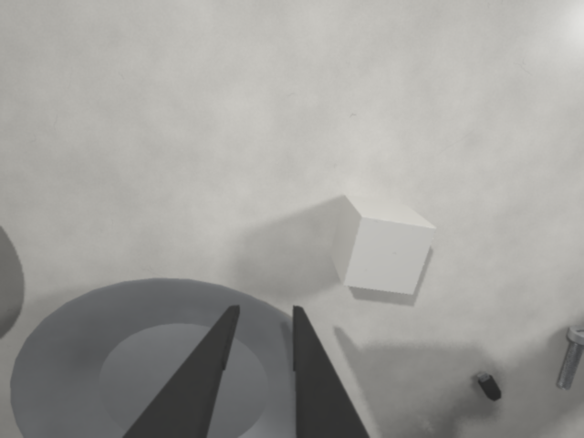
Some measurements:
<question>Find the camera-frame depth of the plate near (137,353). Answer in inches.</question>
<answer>9.2 inches</answer>
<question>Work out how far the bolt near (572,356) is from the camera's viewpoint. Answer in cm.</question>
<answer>25.4 centimeters</answer>
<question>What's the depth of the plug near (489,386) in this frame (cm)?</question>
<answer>26.4 centimeters</answer>
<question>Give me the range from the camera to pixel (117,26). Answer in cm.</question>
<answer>16.8 centimeters</answer>
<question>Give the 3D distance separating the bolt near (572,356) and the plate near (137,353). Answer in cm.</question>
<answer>33.1 centimeters</answer>
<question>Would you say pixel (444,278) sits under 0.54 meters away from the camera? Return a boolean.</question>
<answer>True</answer>
